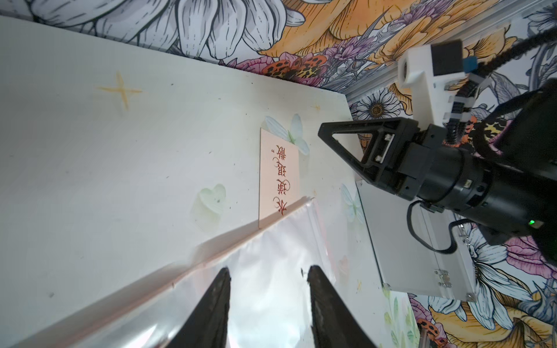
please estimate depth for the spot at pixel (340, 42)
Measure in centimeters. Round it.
Around 35 centimeters.
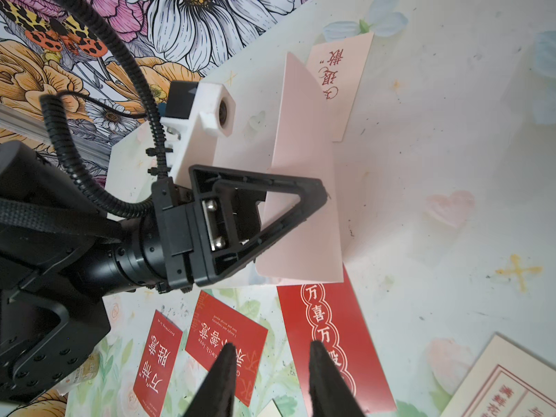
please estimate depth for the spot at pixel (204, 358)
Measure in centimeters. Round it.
Around 34 centimeters.
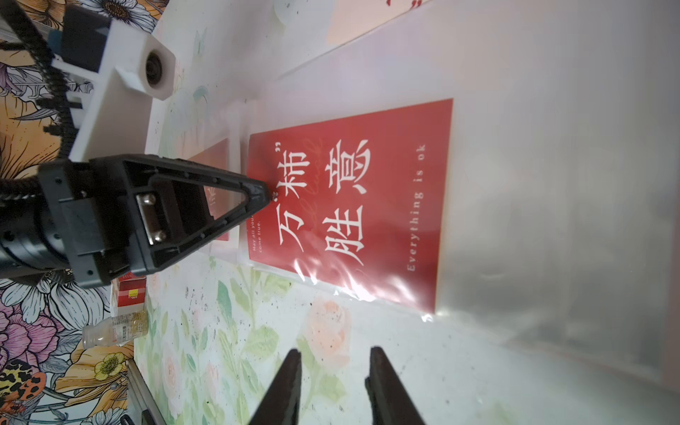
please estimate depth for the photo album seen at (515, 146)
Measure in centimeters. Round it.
Around 10 centimeters.
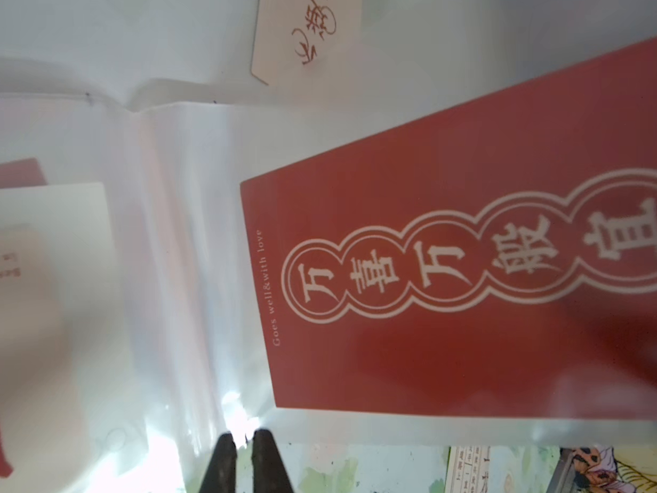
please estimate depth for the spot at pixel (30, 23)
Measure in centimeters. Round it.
Around 11 centimeters.
